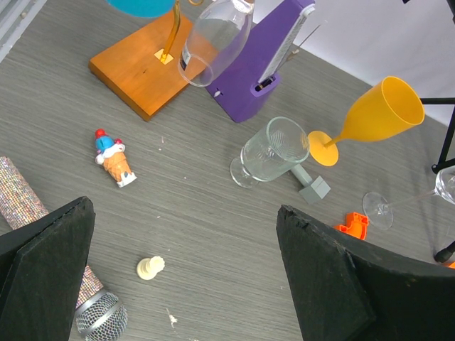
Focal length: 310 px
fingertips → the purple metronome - 38.0 cm
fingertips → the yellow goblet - 40.6 cm
